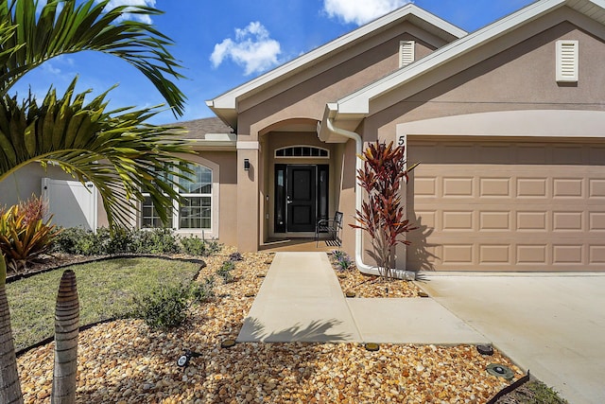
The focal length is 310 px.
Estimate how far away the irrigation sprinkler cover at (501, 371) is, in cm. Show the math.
Opposite edges: (486, 366), (514, 375)
True size ≈ 24.8 cm
Size in pixels = √((514 - 486)² + (375 - 366)²) = 29 px
Depth = focal length × true size / size in pixels = 310 × 24.8 / 29 = 265.1 cm
